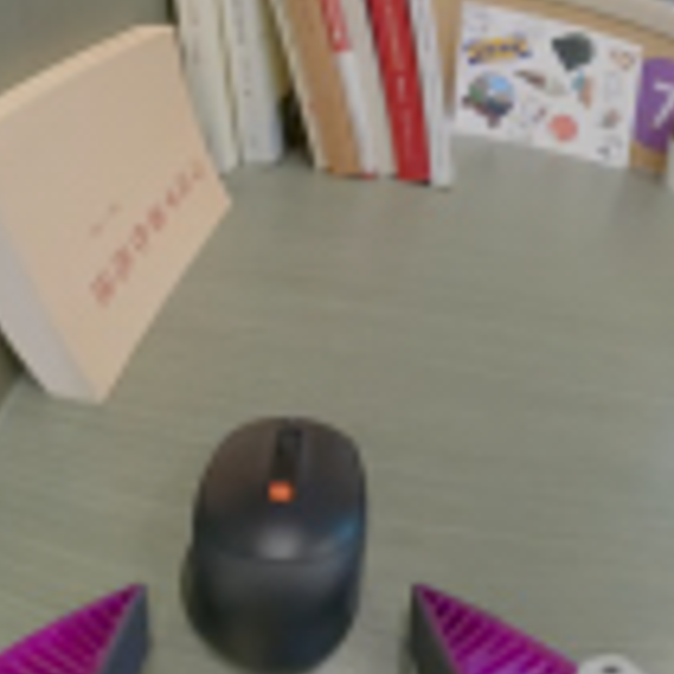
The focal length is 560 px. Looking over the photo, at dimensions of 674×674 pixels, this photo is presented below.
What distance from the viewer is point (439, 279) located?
0.366 meters

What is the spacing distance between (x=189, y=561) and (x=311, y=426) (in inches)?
2.95

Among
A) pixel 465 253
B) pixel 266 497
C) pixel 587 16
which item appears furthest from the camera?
pixel 587 16

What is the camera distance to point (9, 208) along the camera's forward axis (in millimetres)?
205

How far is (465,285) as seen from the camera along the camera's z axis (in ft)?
1.190

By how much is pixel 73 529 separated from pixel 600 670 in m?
0.209

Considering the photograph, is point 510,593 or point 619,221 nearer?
point 510,593

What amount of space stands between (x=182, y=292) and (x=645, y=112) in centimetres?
55.2

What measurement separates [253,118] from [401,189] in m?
0.139

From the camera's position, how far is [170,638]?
0.182 meters

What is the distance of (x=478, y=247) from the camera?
402 mm

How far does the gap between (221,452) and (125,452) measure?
0.061 metres

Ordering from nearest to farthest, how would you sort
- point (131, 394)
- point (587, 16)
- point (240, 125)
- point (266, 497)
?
point (266, 497), point (131, 394), point (240, 125), point (587, 16)

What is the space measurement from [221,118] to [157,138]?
0.130m

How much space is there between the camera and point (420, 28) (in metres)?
0.383

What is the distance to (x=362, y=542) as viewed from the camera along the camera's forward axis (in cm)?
19.4

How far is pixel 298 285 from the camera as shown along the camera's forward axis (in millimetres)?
352

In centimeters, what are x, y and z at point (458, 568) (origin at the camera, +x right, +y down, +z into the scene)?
(5.2, 9.3, 21.4)

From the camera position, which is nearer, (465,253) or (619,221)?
(465,253)

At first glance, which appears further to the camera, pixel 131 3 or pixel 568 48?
pixel 568 48

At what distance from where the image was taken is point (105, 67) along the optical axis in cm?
26.6

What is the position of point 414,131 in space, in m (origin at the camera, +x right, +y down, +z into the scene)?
(0.066, -0.170, 0.441)

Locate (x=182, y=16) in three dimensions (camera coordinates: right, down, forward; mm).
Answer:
(-113, -257, 380)
